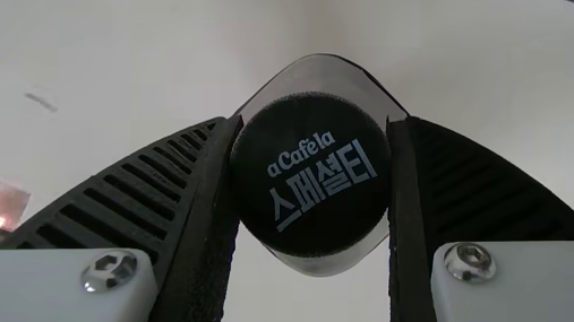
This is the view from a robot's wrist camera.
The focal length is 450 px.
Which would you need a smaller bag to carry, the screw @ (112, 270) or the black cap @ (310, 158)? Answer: the screw
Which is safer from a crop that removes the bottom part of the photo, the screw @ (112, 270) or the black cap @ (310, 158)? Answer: the black cap
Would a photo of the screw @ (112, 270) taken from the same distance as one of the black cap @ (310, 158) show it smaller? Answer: yes
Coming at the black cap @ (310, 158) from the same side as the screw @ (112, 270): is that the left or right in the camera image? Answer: left
